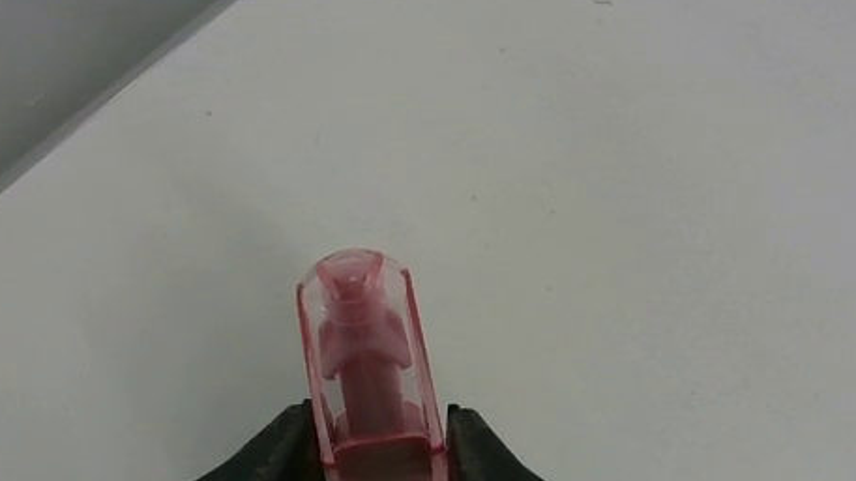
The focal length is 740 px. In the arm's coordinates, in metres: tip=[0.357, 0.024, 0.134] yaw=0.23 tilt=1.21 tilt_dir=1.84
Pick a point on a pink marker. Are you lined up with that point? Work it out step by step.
Pink marker: at (369, 425)
Where the gripper would land if it went straight down: (380, 425)
Error right in the picture ≈ 0.000 m
Error up in the picture ≈ -0.002 m
Picture right, in the arm's axes = (cos(yaw), sin(yaw)) = (cos(0.23), sin(0.23)) = (0.974, 0.228)
Picture up, in the arm's axes = (-sin(yaw), cos(yaw)) = (-0.228, 0.974)
Move = error right × picture right + error up × picture up = 0.000 × (0.974, 0.228) + (-0.002) × (-0.228, 0.974) = (0.000, -0.002) m
Target = tip + move = (0.357, 0.024) + (0.000, -0.002) = (0.357, 0.022) m
Distance to move = √(0.000² + (-0.002)²) = 0.002 m
Lined up (within 0.02 m)? 0.002 < 0.02, so yes
